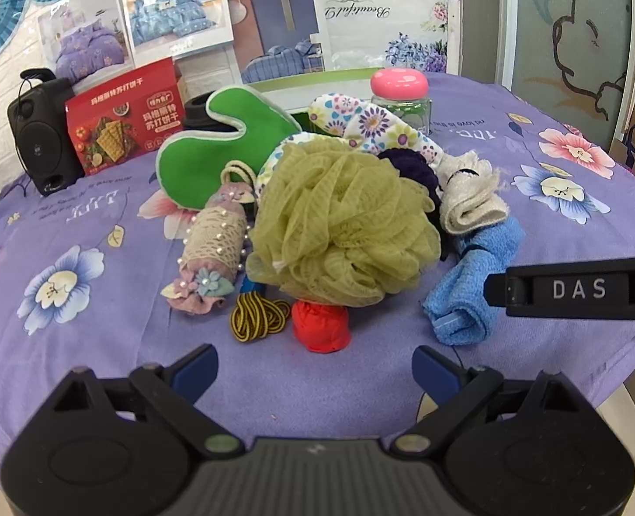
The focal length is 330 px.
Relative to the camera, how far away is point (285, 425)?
0.178 metres

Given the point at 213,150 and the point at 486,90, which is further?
the point at 486,90

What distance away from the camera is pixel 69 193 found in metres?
0.459

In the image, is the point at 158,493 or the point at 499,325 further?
the point at 499,325

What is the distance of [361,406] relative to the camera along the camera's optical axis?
0.599 feet

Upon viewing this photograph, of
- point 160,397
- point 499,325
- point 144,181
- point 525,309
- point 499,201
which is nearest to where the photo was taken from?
point 160,397

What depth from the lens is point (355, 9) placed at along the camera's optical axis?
0.523 m

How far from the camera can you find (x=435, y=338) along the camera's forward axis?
20.9 cm

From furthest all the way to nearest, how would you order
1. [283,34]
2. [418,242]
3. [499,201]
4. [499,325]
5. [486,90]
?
[486,90] → [283,34] → [499,201] → [499,325] → [418,242]

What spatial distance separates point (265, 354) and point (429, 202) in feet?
0.480

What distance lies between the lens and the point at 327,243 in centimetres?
17.1

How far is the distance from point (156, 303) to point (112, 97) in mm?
442

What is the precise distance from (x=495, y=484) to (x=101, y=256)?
389 millimetres

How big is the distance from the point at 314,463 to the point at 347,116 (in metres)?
0.310

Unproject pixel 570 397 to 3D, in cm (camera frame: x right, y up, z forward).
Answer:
(6.9, -3.7, 6.2)

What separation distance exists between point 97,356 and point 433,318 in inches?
10.28

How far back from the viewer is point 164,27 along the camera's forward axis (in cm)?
46.4

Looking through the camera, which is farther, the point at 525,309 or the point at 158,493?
the point at 525,309

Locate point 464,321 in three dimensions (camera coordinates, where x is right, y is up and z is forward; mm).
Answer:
(94, -40, 190)

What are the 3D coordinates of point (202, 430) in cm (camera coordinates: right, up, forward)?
(-2.6, -3.8, 6.2)

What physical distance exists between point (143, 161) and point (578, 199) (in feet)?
2.163

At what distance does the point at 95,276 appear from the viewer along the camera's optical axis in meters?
0.289

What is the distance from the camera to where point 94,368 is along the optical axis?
203 mm
